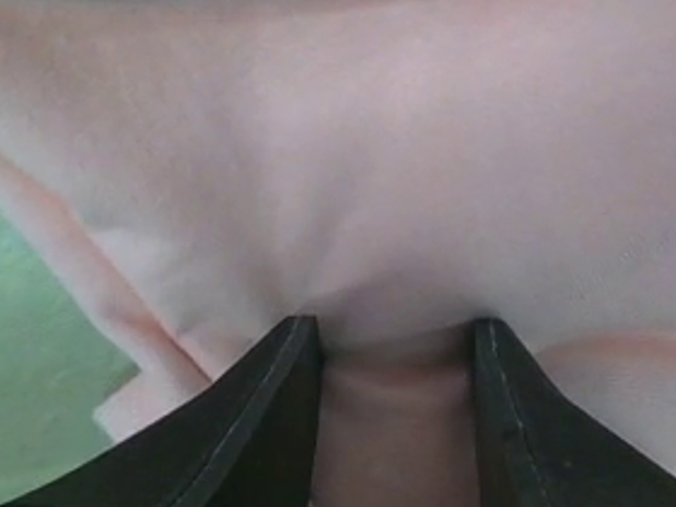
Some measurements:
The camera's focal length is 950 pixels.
Need depth of the point at column 126, row 18 from the camera. No need to be exact.

14 cm

Distance of the point at column 76, row 450 from the lens? No need to be exact.

17 cm

How far off is the point at column 551, row 184 from whoever took this picture? No need to be exact.

14 cm

